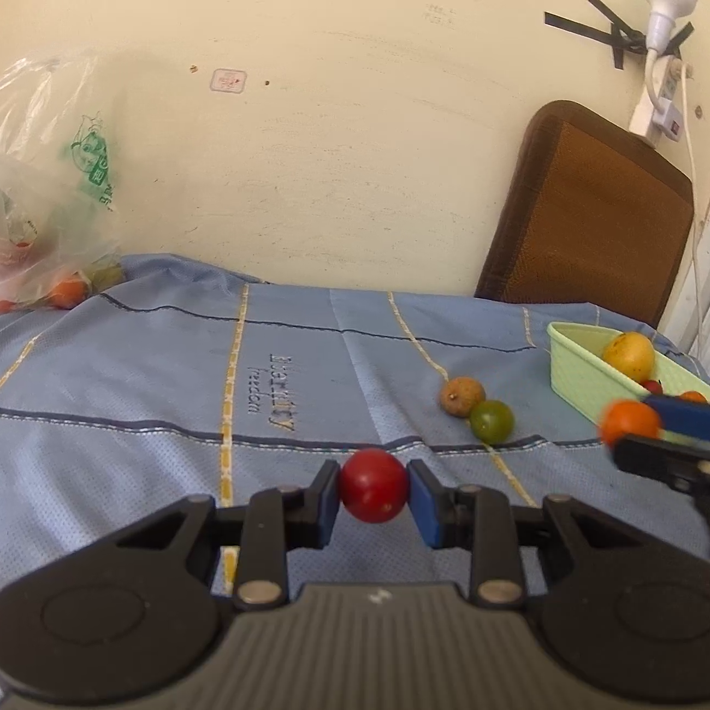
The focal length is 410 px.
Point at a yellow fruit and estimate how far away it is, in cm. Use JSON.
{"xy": [628, 353], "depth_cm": 35.1}
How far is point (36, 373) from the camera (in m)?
0.185
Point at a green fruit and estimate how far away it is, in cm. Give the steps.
Position in the image: (492, 420)
Edges: (492, 400), (492, 444)
Size in the image = 444 - 400 = 44 px
Real size ≈ 2.7 cm
Distance from the camera = focal length · real size / size in the image = 410 · 2.7 / 44 = 25.2 cm
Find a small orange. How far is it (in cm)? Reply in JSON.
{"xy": [622, 418], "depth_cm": 15.4}
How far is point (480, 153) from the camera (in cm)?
39.1
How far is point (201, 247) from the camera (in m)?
0.380
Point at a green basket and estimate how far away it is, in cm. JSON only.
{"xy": [586, 383], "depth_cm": 30.1}
